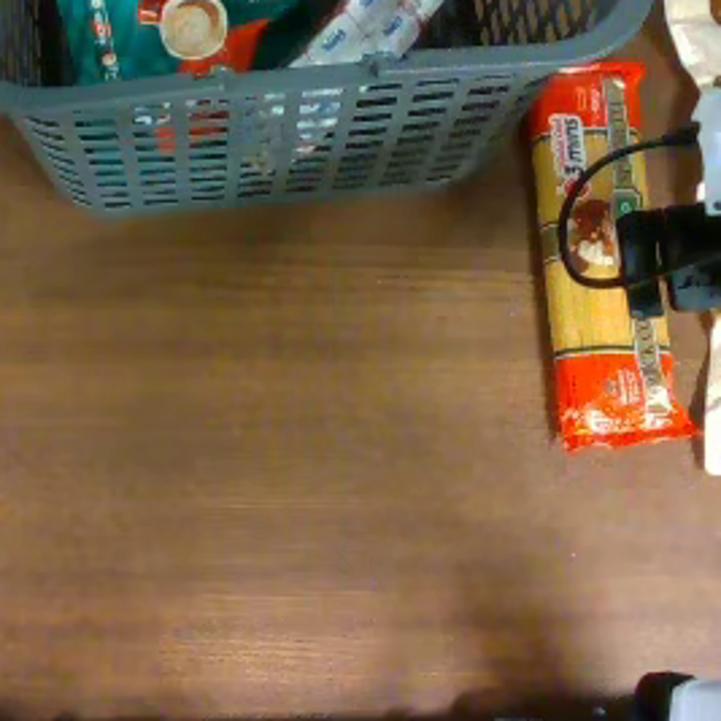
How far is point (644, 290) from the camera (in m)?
0.775
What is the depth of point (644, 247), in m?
0.773
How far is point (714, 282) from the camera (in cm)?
74.8
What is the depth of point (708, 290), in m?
0.748
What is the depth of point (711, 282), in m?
0.748
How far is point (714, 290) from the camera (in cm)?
74.8
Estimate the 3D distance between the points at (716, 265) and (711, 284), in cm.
1.5
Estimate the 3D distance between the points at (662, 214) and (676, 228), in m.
0.012
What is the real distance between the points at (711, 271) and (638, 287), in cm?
4.5
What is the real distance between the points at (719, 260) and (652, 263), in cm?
4.7
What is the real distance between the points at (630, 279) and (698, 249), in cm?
4.4
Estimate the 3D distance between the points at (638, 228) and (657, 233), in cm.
1.2
